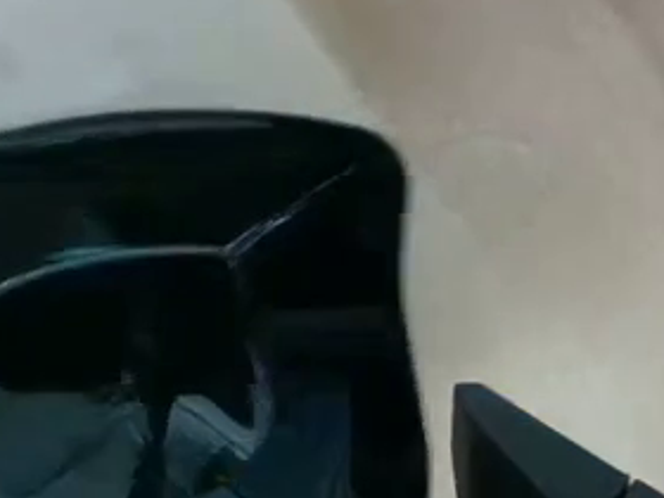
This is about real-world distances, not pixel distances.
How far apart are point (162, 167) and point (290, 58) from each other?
0.083 ft

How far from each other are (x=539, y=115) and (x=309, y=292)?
0.142 feet

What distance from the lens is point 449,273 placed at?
119 millimetres

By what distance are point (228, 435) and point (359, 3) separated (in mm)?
63

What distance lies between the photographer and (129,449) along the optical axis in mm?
108

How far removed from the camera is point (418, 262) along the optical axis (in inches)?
4.67

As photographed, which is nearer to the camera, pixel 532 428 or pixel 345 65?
pixel 532 428

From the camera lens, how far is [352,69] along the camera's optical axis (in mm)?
112

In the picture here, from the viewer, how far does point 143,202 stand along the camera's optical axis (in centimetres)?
10.1

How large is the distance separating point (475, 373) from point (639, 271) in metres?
0.030

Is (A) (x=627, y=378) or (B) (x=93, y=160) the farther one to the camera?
(A) (x=627, y=378)

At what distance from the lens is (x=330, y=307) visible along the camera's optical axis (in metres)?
0.106

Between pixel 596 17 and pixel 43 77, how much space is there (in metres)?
0.079

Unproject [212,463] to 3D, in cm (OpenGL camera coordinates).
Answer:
(-1.7, -3.1, -10.9)

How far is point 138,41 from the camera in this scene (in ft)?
0.360

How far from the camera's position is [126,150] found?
3.93 inches

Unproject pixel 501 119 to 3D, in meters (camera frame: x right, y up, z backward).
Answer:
(0.025, 0.019, -0.114)

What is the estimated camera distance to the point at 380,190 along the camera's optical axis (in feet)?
0.368

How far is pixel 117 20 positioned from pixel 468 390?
70 millimetres

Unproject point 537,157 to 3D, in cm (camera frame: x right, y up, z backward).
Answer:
(3.1, 1.4, -11.6)

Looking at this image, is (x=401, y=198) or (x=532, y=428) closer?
(x=532, y=428)
